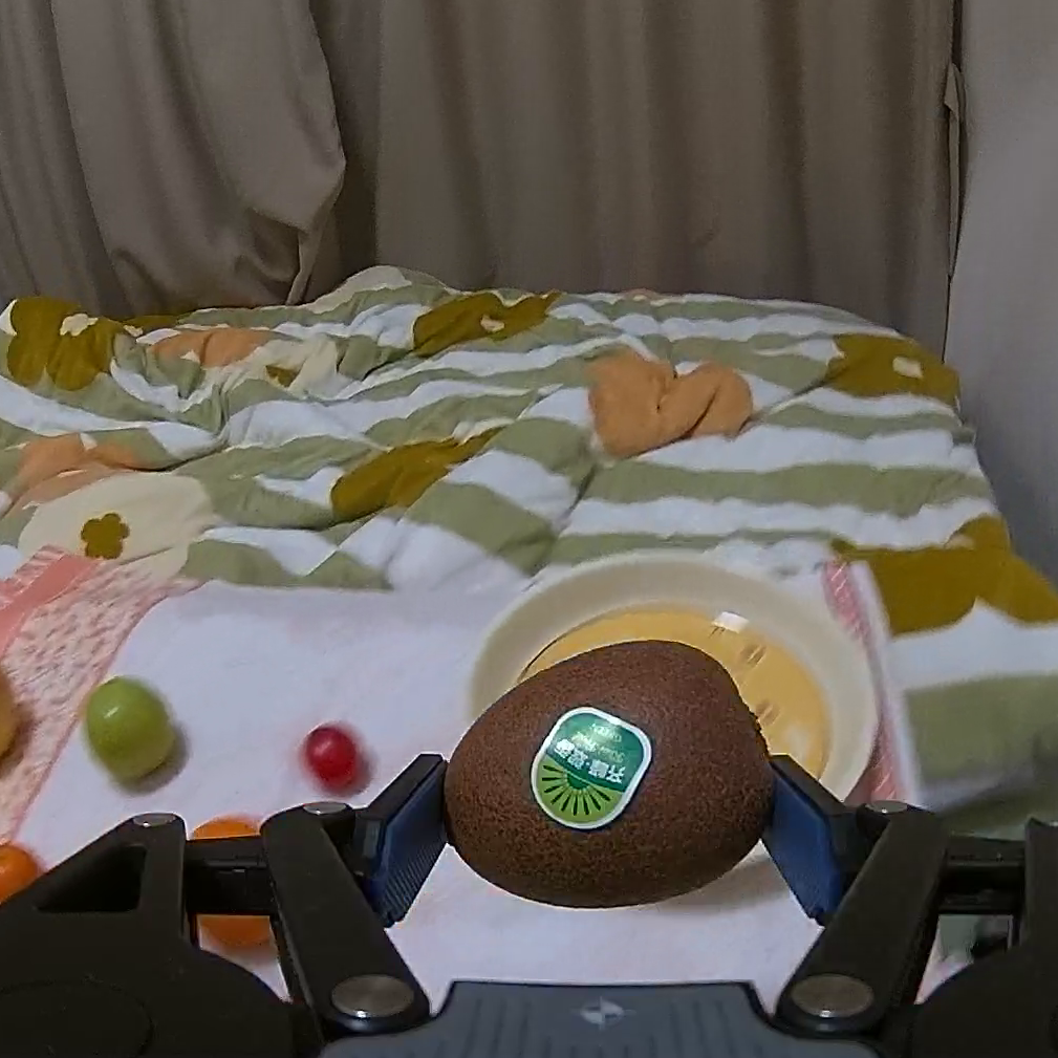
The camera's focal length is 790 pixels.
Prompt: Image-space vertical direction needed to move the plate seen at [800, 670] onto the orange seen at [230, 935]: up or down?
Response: down

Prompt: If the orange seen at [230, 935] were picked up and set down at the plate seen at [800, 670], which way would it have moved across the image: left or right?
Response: right

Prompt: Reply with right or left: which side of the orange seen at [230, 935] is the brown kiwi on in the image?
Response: right

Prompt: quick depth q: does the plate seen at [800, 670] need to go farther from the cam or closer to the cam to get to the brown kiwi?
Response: closer

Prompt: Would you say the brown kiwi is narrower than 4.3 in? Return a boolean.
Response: True

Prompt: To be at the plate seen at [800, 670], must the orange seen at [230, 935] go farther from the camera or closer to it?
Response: farther

